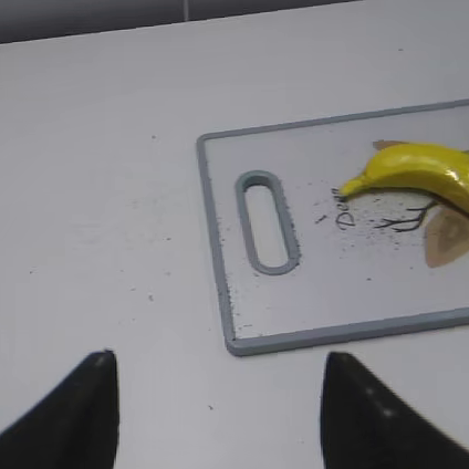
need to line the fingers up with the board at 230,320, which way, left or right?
Right
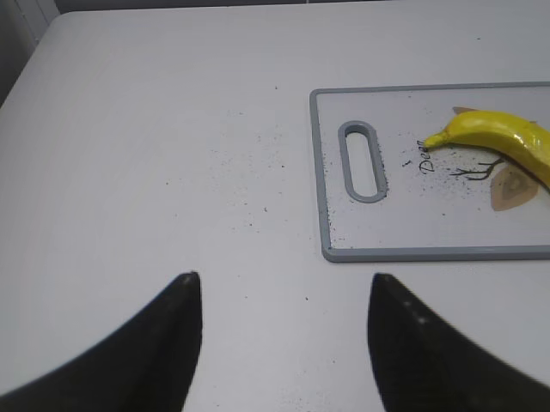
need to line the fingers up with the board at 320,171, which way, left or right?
Right
